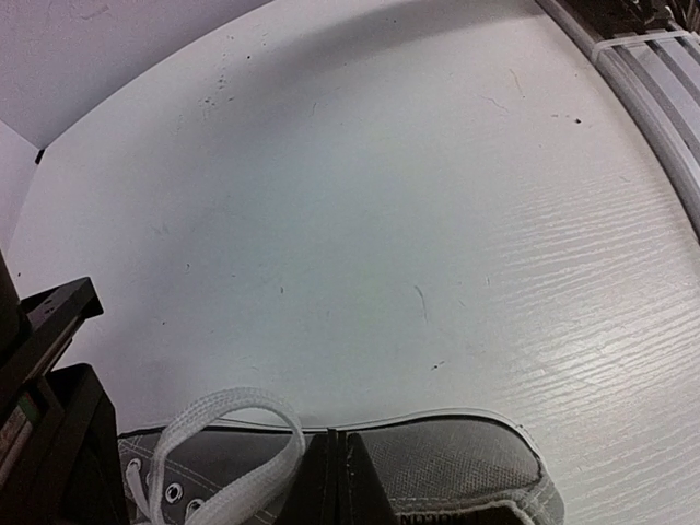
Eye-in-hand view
Distance of the spot at pixel <244, 489> from the lens (cm)?
approx. 11.6 centimeters
Between the spot at pixel <386, 246> and the spot at pixel <244, 489>, how far is it (cm)?
approx. 12.9 centimeters
Measure the straight-line distance from the spot at pixel <466, 150> to the spot at pixel <253, 135>. Use cm.
approx. 15.5 centimeters
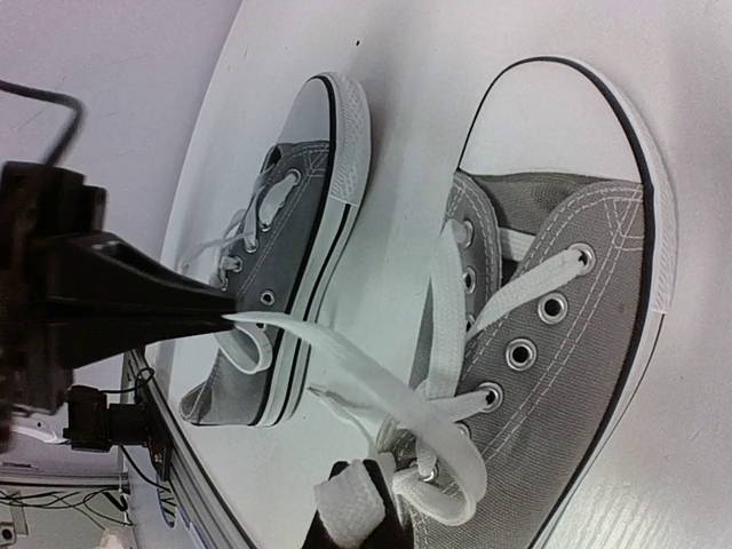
Distance of the spot at pixel <424, 492> from the lens (cm)?
approx. 10.9 centimeters
Between the spot at pixel <98, 60> and the spot at pixel <105, 313>, how far is it (cm)?
approx. 62.8 centimeters
Measure the straight-line distance from the spot at pixel <411, 280> to the spot at pixel <209, 66>. Use cm.
approx. 63.9 centimeters
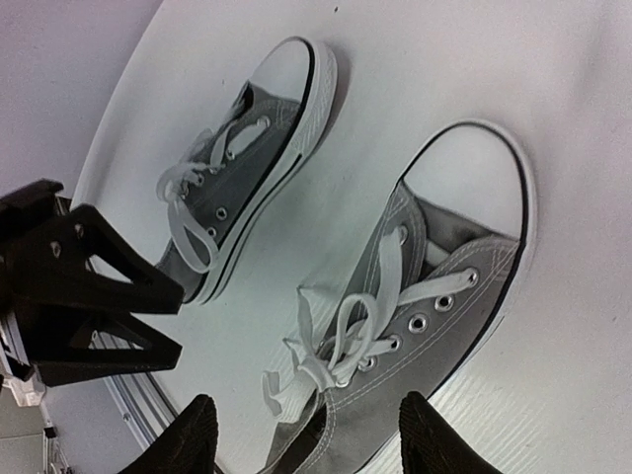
Distance of the spot at pixel <440, 257> from the lens (cm)?
approx. 16.2 centimeters
Between the spot at pixel <413, 431> and the spot at pixel <67, 216>, how far is it (cm)?
approx. 17.2 centimeters
Measure the straight-line distance from the spot at pixel <244, 37> to the spot at pixel <29, 270>. Use cm.
approx. 33.0 centimeters
